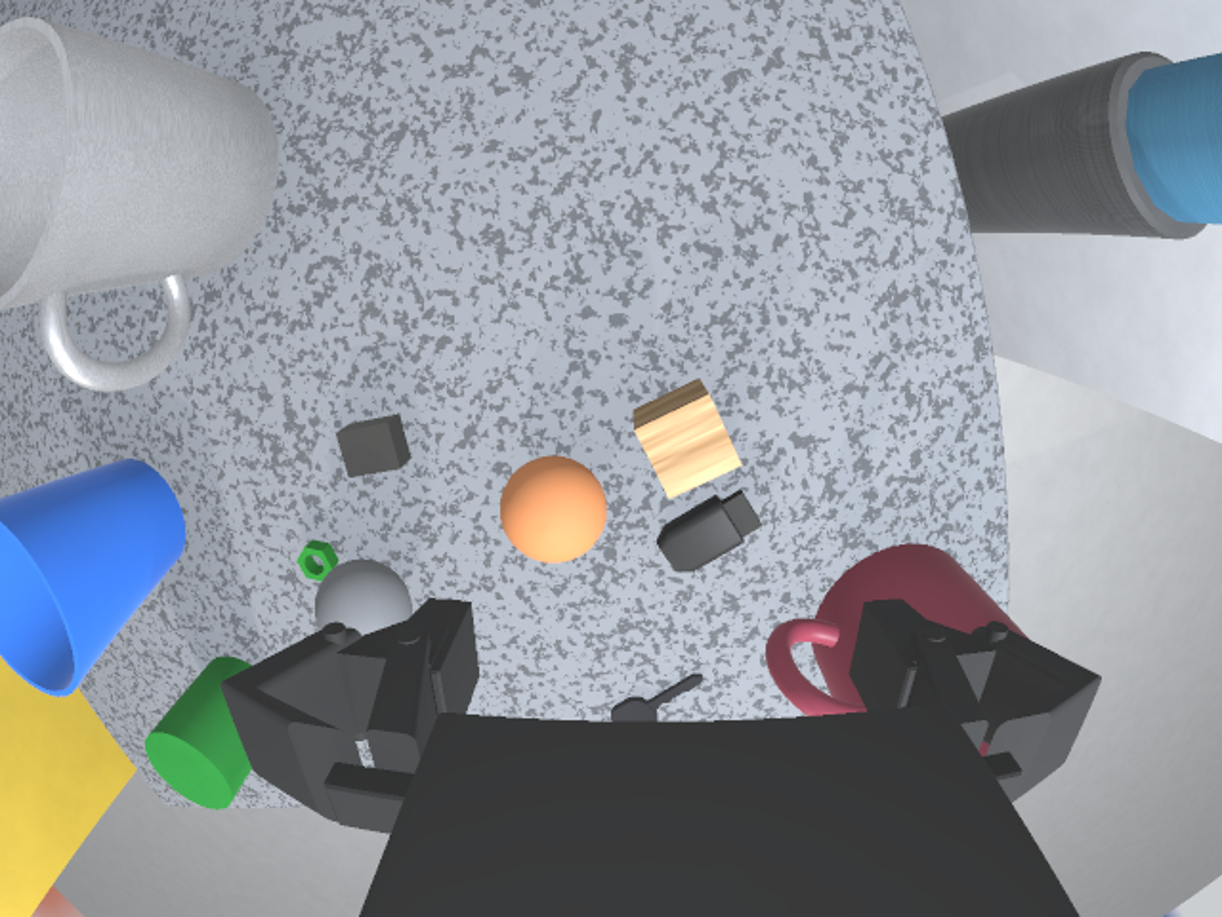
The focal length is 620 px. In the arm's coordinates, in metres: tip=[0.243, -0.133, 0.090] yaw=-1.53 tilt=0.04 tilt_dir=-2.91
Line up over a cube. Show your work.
Cube: pixel (684, 438)
Where the gripper would land: (647, 457)
Offset right in the image ≈ 0.011 m
Offset up in the image ≈ 0.017 m
Image right, in the arm's axes = (cos(yaw), sin(yaw)) = (cos(-1.53), sin(-1.53)) = (0.041, -0.999)
Image up, in the arm's axes = (-sin(yaw), cos(yaw)) = (0.999, 0.041)
Move = offset right × image right + offset up × image up = 0.011 × (0.041, -0.999) + 0.017 × (0.999, 0.041) = (0.017, -0.010) m
Goal = tip + move = (0.243, -0.133) + (0.017, -0.010) = (0.260, -0.143) m
Length of the move = √(0.017² + (-0.010)²) = 0.01972 m
Lined up to begin with (within 0.02 m)? 0.01972 < 0.02, so yes
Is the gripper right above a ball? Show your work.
Ball: pixel (552, 509)
Where the gripper would land: (647, 457)
Offset right in the image ≈ -0.033 m
Offset up in the image ≈ -0.006 m
Image right, in the arm's axes = (cos(yaw), sin(yaw)) = (cos(-1.53), sin(-1.53)) = (0.041, -0.999)
Image up, in the arm's axes = (-sin(yaw), cos(yaw)) = (0.999, 0.041)
Move = offset right × image right + offset up × image up = -0.033 × (0.041, -0.999) + (-0.006) × (0.999, 0.041) = (-0.007, 0.033) m
Goal = tip + move = (0.243, -0.133) + (-0.007, 0.033) = (0.236, -0.100) m
Length of the move = √((-0.007)² + 0.033²) = 0.034 m
Lined up (within 0.02 m)? 0.034 ≥ 0.02, so no
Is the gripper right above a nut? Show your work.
Nut: pixel (321, 553)
Where the gripper would land: (647, 457)
Offset right in the image ≈ -0.142 m
Offset up in the image ≈ -0.043 m
Image right, in the arm's axes = (cos(yaw), sin(yaw)) = (cos(-1.53), sin(-1.53)) = (0.041, -0.999)
Image up, in the arm's axes = (-sin(yaw), cos(yaw)) = (0.999, 0.041)
Move = offset right × image right + offset up × image up = -0.142 × (0.041, -0.999) + (-0.043) × (0.999, 0.041) = (-0.049, 0.140) m
Goal = tip + move = (0.243, -0.133) + (-0.049, 0.140) = (0.194, 0.007) m
Length of the move = √((-0.049)² + 0.140²) = 0.148 m
Lined up (within 0.02 m)? 0.148 ≥ 0.02, so no
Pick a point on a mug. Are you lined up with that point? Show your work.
Mug: pixel (125, 182)
Where the gripper would land: (647, 457)
Offset right in the image ≈ -0.152 m
Offset up in the image ≈ 0.110 m
Image right, in the arm's axes = (cos(yaw), sin(yaw)) = (cos(-1.53), sin(-1.53)) = (0.041, -0.999)
Image up, in the arm's axes = (-sin(yaw), cos(yaw)) = (0.999, 0.041)
Move = offset right × image right + offset up × image up = -0.152 × (0.041, -0.999) + 0.110 × (0.999, 0.041) = (0.104, 0.156) m
Goal = tip + move = (0.243, -0.133) + (0.104, 0.156) = (0.347, 0.023) m
Length of the move = √(0.104² + 0.156²) = 0.187 m
Lined up (within 0.02 m)? 0.187 ≥ 0.02, so no
